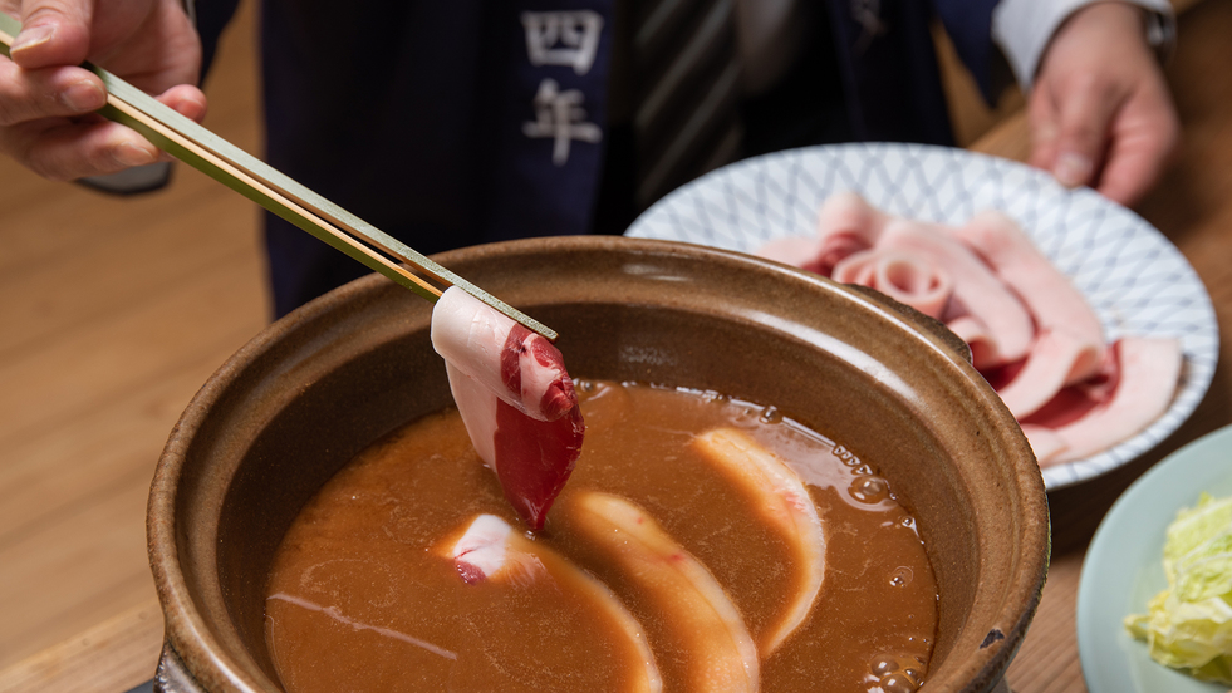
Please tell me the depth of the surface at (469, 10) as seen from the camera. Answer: 63 centimetres, roughly.
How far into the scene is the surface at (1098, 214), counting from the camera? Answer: I'd say 58 centimetres.
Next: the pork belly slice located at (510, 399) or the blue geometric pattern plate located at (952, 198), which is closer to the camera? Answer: It's the pork belly slice.
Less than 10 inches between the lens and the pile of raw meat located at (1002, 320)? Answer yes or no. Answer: no
